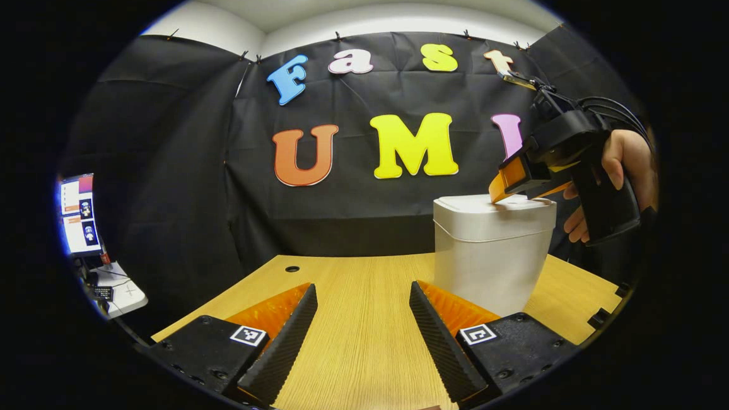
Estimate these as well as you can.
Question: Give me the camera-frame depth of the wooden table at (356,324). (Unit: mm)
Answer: It's 336 millimeters away.

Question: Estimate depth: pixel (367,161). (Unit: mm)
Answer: Maybe 731 millimeters.

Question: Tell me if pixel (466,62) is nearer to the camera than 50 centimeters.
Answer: No

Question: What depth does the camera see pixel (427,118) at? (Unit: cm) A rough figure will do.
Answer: 71 centimeters or so.

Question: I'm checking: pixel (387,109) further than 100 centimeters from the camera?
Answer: No

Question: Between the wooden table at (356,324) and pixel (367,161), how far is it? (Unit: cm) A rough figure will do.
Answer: Somewhere around 60 centimeters.

